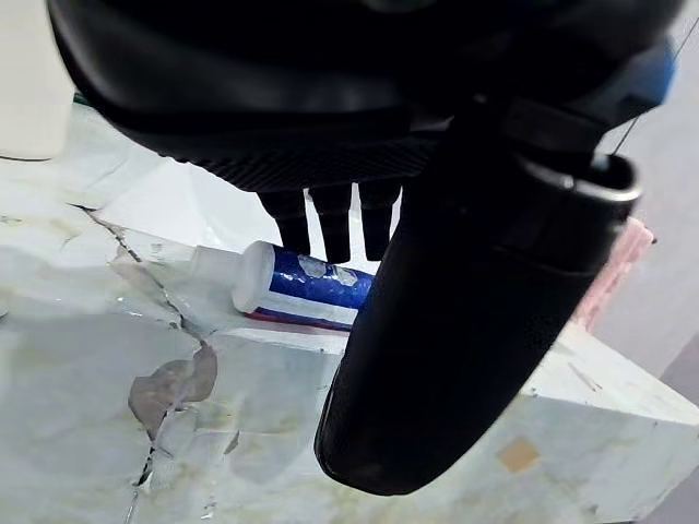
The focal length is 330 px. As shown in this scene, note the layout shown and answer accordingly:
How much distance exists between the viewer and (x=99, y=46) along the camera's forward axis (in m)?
0.043

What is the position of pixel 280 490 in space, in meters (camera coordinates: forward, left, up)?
(0.212, 0.055, -0.137)

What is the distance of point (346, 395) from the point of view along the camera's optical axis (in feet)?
0.216

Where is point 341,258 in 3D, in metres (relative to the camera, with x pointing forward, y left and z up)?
(0.181, 0.014, 0.010)

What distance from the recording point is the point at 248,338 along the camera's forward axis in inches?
6.15

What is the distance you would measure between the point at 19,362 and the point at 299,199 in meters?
0.133

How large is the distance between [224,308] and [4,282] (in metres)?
0.077

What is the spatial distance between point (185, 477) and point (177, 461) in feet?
0.050

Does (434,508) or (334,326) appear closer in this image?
(334,326)

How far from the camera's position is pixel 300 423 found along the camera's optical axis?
19.0 centimetres

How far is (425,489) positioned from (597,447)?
16.4 centimetres

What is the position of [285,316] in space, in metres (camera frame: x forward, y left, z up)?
(0.165, 0.040, -0.020)

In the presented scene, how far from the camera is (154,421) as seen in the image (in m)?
0.164

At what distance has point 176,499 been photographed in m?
0.193

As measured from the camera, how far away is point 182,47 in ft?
0.136

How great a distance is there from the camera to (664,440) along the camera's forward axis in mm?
317

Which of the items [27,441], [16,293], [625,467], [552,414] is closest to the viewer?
[16,293]

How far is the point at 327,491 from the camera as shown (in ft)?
0.738

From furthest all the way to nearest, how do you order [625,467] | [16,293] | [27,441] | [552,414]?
[625,467] > [552,414] > [27,441] > [16,293]

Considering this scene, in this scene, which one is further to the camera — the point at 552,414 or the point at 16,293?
the point at 552,414

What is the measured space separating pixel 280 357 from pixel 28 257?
108 millimetres

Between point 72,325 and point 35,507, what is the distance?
0.122 metres

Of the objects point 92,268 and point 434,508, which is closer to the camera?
point 92,268
